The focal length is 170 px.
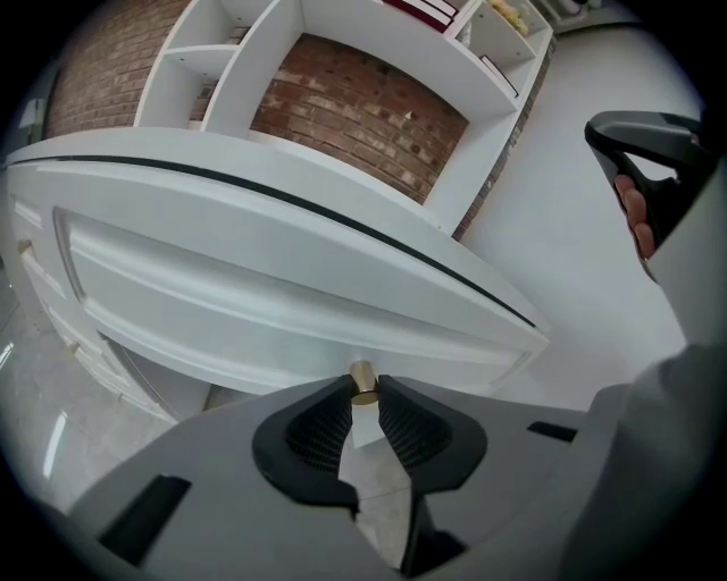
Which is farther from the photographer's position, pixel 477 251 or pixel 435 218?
pixel 477 251

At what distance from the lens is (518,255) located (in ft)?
1.741

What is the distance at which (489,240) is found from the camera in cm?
66.7

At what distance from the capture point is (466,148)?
0.462m

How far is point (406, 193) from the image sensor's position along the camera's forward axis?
26.24 inches

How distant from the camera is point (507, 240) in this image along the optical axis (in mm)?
585

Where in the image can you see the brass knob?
(361, 381)

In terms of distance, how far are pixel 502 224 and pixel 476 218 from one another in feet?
0.529

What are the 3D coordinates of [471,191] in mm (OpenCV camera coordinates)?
(317, -294, 414)

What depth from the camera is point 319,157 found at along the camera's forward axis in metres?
0.477

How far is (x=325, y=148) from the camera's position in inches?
20.64

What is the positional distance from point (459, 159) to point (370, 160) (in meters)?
0.335

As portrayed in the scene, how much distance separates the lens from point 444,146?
562 millimetres

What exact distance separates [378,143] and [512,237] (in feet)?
2.163

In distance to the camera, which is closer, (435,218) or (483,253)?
(435,218)

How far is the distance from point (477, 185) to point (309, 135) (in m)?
0.601

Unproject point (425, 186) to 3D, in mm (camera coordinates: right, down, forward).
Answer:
(267, -456, 658)
